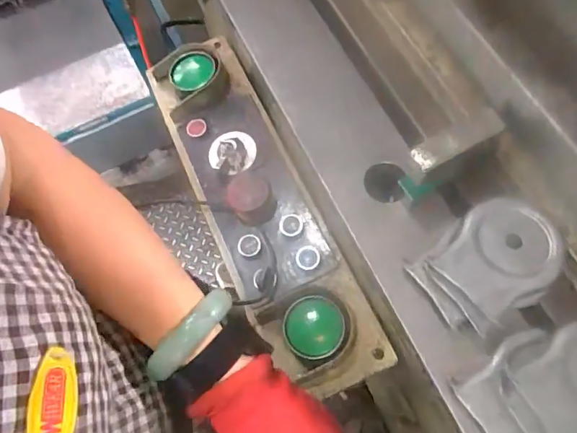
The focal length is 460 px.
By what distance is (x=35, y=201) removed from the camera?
11.44 inches

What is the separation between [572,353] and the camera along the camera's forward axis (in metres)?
0.41

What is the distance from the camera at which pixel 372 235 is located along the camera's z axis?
53.8 centimetres

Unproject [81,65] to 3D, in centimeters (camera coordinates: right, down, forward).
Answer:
(-53.5, -39.1, 117.8)

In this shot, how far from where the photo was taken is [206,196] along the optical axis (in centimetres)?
63.3

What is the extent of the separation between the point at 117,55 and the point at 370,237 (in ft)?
3.09

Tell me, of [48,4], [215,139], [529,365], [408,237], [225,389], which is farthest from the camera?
[48,4]

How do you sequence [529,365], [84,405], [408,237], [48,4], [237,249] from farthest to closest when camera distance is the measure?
1. [48,4]
2. [237,249]
3. [408,237]
4. [529,365]
5. [84,405]

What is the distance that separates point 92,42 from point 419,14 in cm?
96.3

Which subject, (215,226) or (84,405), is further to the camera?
(215,226)

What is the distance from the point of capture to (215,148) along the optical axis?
645 mm

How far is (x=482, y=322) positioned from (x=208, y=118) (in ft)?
1.49

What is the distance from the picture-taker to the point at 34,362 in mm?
193

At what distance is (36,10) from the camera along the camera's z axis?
3.917 ft

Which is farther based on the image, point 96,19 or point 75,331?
point 96,19

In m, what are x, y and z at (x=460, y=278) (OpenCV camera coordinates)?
(0.164, 0.059, 0.434)

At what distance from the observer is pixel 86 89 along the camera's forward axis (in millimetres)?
1164

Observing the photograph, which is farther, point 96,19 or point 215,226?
point 96,19

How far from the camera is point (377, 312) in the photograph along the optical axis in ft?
1.74

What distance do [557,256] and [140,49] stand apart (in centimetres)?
88.4

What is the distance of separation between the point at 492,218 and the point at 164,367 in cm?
35.1

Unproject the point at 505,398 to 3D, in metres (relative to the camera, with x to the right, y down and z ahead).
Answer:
(0.191, 0.160, 0.400)

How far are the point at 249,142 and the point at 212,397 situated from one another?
0.42 metres
